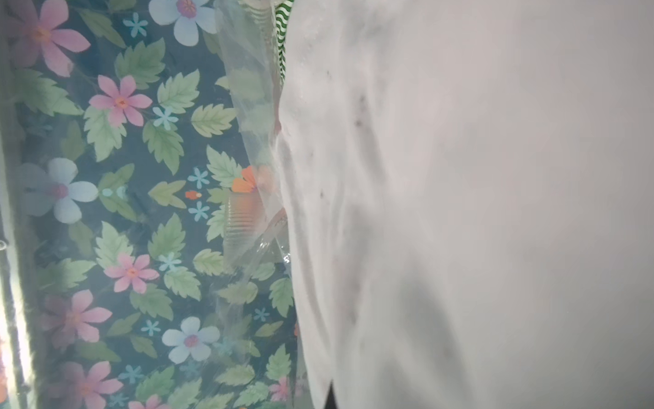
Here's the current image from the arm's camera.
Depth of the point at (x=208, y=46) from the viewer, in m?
0.465 m
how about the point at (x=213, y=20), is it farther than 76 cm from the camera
No
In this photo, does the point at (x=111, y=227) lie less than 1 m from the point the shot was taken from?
Yes
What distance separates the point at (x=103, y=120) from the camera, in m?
0.466 m
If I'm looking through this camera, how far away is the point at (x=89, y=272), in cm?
51.8 cm
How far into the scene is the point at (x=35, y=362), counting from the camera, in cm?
52.5 cm
